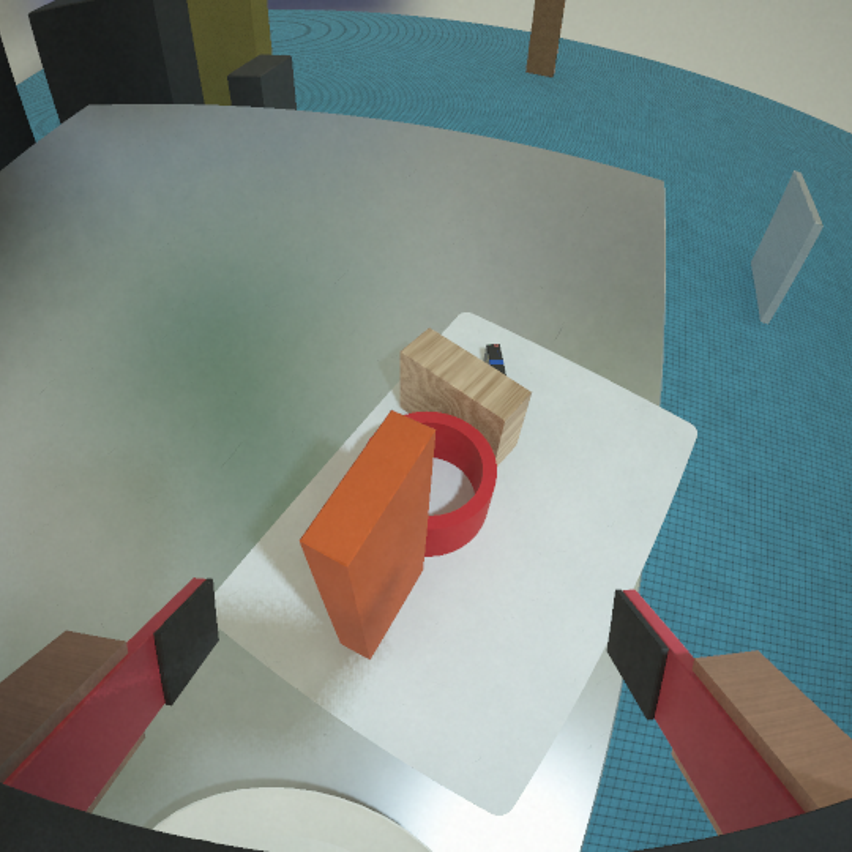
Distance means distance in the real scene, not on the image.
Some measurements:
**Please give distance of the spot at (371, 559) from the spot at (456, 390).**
18.9 centimeters

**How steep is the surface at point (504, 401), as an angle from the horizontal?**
0°

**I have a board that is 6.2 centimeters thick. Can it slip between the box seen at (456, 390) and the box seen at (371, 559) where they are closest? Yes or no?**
yes

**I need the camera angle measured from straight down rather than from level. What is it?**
35°

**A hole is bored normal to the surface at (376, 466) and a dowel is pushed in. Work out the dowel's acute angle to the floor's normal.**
0°

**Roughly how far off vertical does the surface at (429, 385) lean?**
0°

